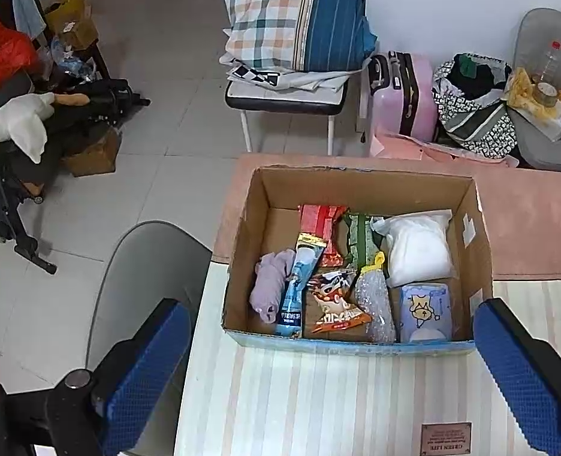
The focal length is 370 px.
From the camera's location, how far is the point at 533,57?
0.98 metres

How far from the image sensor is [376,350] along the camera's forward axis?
17.58 inches

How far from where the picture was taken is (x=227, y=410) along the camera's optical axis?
0.49 meters

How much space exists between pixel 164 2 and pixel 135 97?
1539mm

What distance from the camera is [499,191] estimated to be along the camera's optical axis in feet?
1.96

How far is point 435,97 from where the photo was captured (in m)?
1.07

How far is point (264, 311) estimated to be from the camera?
0.50m

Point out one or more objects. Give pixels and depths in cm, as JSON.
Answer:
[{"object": "cluttered chair", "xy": [560, 99], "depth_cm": 97.5}, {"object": "lilac cloth", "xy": [269, 284], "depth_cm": 52.2}, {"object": "plaid quilt", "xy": [293, 3], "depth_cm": 105.6}, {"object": "open cardboard box", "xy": [476, 260], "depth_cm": 47.0}, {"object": "bubble-wrap roll", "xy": [375, 304], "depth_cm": 48.7}, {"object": "pink suitcase", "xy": [401, 94], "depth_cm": 107.9}]

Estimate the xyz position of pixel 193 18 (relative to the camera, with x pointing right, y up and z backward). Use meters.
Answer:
(-0.726, 1.589, -2.459)

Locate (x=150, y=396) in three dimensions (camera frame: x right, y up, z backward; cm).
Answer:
(-3.7, -4.7, -9.0)

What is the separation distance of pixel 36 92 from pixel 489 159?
2097 mm

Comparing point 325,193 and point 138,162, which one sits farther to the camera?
point 138,162

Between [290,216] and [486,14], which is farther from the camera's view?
[486,14]

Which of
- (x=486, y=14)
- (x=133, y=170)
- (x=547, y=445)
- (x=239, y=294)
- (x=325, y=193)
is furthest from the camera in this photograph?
(x=133, y=170)

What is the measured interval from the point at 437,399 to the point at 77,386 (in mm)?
505

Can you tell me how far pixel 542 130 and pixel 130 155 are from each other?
1853mm

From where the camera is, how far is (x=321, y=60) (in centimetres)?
113.6

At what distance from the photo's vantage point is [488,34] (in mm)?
1040
